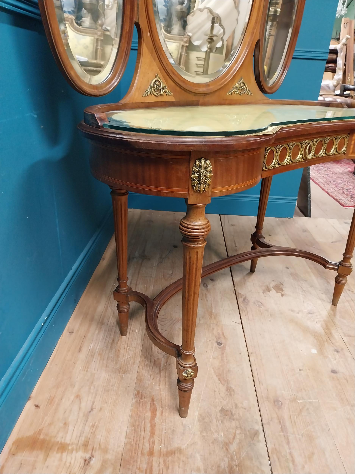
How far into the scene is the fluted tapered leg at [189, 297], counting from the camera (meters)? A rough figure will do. approximately 1.19m
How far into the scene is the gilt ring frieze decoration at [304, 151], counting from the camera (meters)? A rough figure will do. approximately 1.41m
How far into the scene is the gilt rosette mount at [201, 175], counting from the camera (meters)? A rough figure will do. approximately 1.05m
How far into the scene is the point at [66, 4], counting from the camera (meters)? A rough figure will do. approximately 1.18m
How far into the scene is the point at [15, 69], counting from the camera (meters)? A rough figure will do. approximately 1.20m
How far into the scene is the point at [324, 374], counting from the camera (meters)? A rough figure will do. approximately 1.50m
